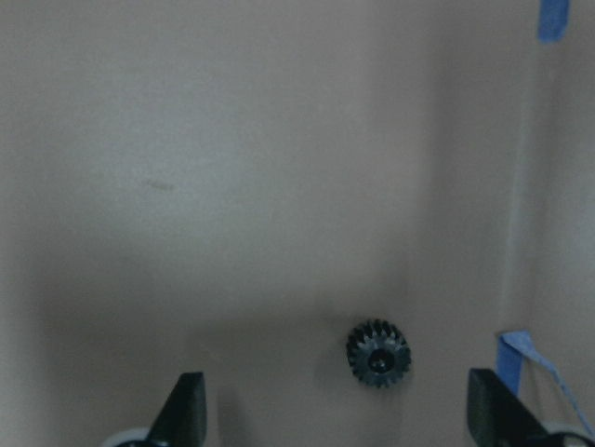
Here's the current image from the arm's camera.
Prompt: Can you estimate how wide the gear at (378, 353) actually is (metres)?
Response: 0.022 m

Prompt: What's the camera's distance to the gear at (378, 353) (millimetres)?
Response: 163 mm

